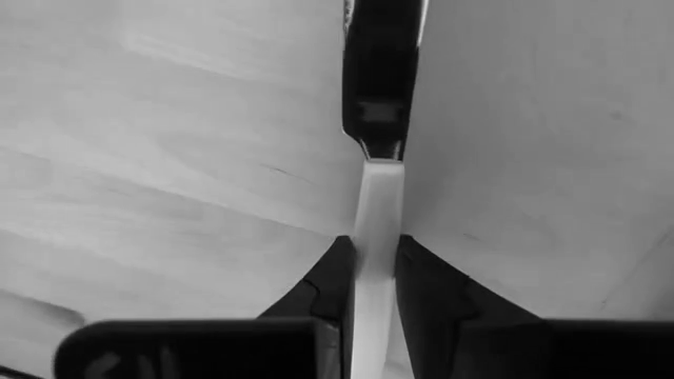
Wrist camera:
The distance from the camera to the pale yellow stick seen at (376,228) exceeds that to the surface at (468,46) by 0.024m.
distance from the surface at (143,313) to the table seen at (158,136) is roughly 0.110m
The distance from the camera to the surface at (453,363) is 0.060m.
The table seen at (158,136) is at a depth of 0.110m.
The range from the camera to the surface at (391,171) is 0.095m.
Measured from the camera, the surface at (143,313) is 0.173m away.
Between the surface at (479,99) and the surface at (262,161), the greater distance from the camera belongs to the surface at (262,161).
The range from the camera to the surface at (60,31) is 0.096m.
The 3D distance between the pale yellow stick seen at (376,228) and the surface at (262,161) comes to 0.041m.
